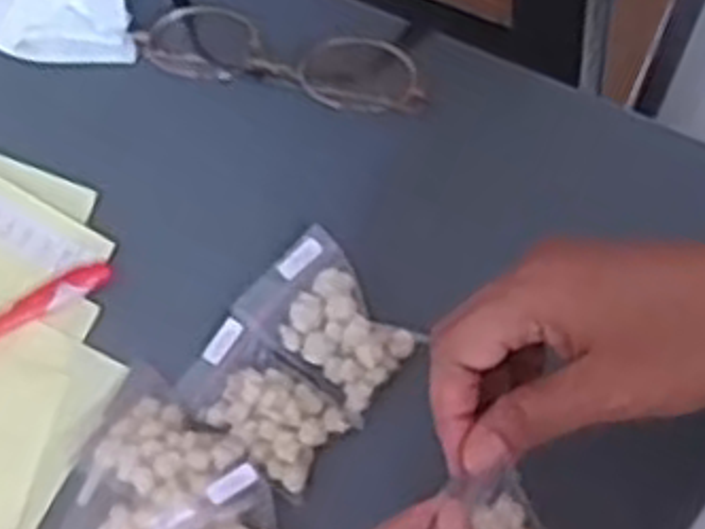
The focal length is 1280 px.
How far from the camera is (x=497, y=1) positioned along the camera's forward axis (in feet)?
2.00

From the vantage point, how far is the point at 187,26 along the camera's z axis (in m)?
0.59

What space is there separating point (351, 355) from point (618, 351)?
15.4 centimetres

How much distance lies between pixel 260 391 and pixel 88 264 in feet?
0.32

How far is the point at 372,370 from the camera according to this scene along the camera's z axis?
531 mm

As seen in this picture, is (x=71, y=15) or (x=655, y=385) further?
(x=71, y=15)

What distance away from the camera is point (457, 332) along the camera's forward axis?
42.9 cm

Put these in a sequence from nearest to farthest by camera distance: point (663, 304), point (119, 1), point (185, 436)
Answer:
point (663, 304)
point (185, 436)
point (119, 1)

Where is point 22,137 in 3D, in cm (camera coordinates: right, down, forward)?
(-14.8, -5.8, 59.2)

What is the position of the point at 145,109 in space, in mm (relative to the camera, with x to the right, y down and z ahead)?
(-92, -70, 581)

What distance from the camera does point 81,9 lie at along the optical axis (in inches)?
23.12

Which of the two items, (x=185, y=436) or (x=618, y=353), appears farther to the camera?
(x=185, y=436)

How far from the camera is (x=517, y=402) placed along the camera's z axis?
0.42 meters

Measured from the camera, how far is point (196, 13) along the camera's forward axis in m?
0.59

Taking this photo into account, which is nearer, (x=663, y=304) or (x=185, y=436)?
(x=663, y=304)

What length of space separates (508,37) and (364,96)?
88 mm

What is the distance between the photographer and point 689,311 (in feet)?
1.32

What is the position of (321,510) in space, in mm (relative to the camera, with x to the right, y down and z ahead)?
(-12, 98, 521)

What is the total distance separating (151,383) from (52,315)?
0.05 meters

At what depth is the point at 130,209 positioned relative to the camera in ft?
1.88

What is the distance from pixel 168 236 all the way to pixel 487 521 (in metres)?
0.20

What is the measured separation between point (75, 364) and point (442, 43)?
0.698 feet

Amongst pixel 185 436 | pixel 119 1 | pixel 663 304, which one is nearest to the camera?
pixel 663 304
